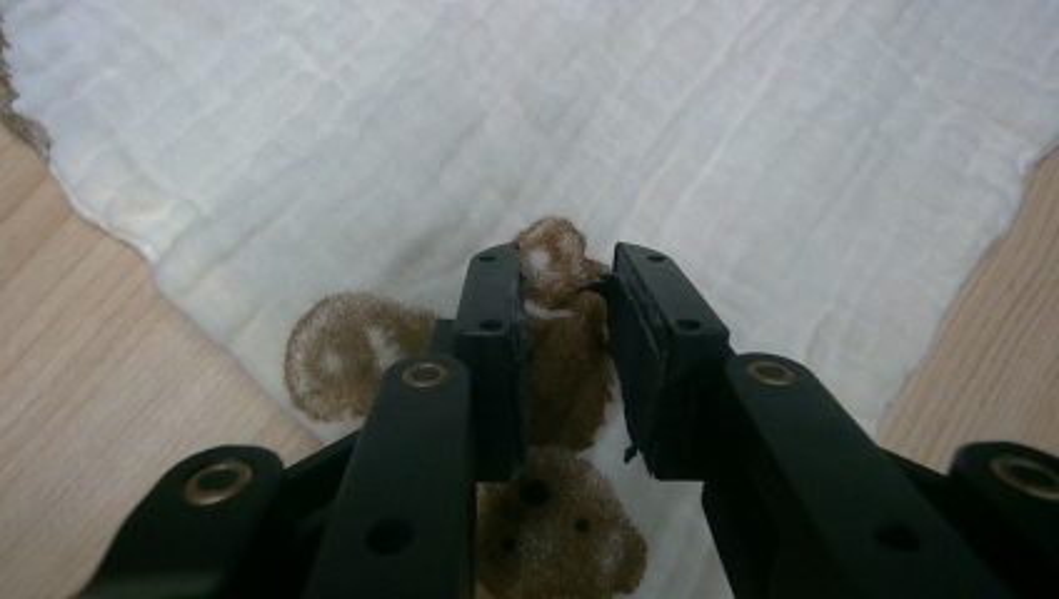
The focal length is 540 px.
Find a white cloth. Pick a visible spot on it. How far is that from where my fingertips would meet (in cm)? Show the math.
Where the fingertips would meet: at (577, 309), depth ≈ 11.2 cm
White cloth: at (310, 143), depth ≈ 11.9 cm
Ahead = object depth − fingertip depth = 11.9 − 11.2 = 0.7 cm
Right of the fingertips ≈ -5.8 cm
Down from the fingertips ≈ -3.6 cm
Distance = √(ahead² + right² + down²) = √(0.7² + (-5.8)² + (-3.6)²) = 6.9 cm
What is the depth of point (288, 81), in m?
0.123
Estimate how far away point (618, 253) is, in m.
0.101
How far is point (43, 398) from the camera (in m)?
0.103
